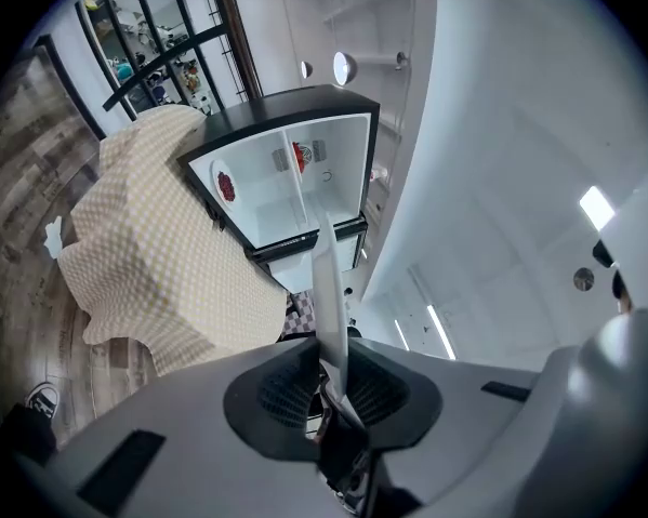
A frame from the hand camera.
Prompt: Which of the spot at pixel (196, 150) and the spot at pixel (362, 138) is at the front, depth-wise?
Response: spot at pixel (196, 150)

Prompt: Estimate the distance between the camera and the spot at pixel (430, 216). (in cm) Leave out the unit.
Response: 228.3

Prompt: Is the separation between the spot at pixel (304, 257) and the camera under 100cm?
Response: yes

